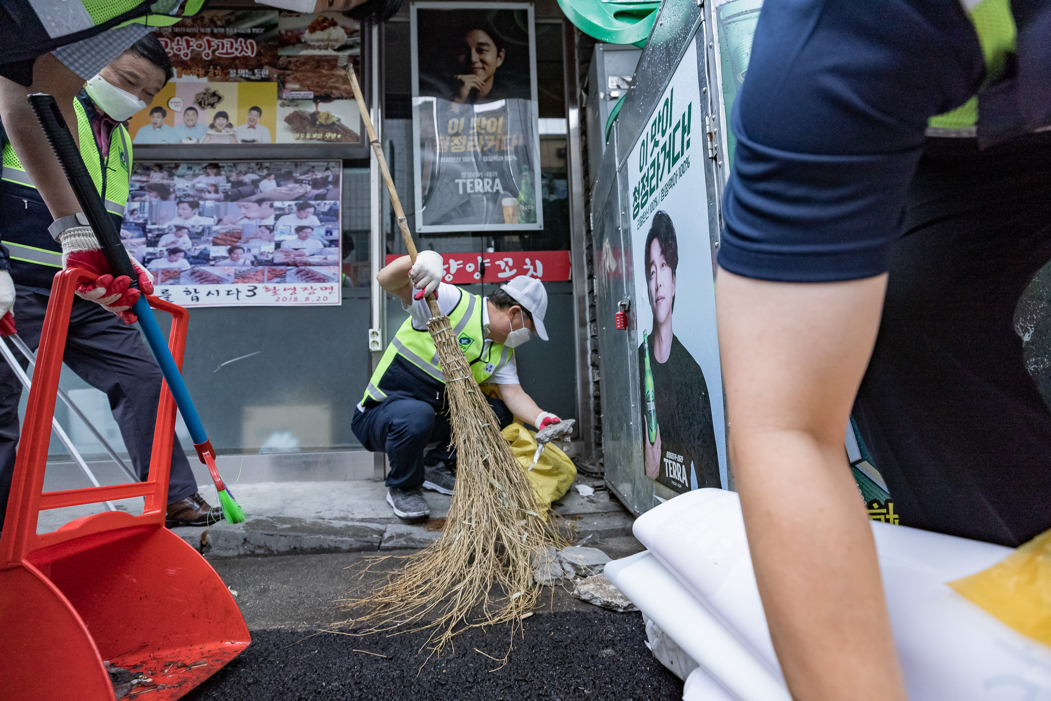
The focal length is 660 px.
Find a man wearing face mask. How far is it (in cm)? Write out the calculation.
Location: (423, 382)
Endpoints: (387, 501), (517, 276)
Apparent size = √((517 - 387)² + (501 - 276)²) = 260 px
Physical size ≈ 88.8 cm
Distance from the camera = focal length × physical size / apparent size = 660 × 88.8 / 260 = 225.4 cm
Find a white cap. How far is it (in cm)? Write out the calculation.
Location: (530, 299)
Endpoints: (517, 276), (547, 339)
Apparent size = √((547 - 517)² + (339 - 276)²) = 70 px
Physical size ≈ 24.4 cm
Distance from the camera = focal length × physical size / apparent size = 660 × 24.4 / 70 = 230.1 cm
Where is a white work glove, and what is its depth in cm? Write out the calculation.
Location: (105, 280)
Endpoints: (62, 232), (138, 320)
Apparent size = √((138 - 62)² + (320 - 232)²) = 116 px
Physical size ≈ 21.8 cm
Distance from the camera = focal length × physical size / apparent size = 660 × 21.8 / 116 = 124.0 cm
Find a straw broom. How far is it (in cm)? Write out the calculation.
Location: (474, 509)
Endpoints: (348, 63), (474, 626)
Apparent size = √((474 - 348)² + (626 - 63)²) = 577 px
Physical size ≈ 146.2 cm
Distance from the camera = focal length × physical size / apparent size = 660 × 146.2 / 577 = 167.2 cm
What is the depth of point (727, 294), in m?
0.673
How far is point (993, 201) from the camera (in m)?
0.763
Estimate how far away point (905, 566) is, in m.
0.780
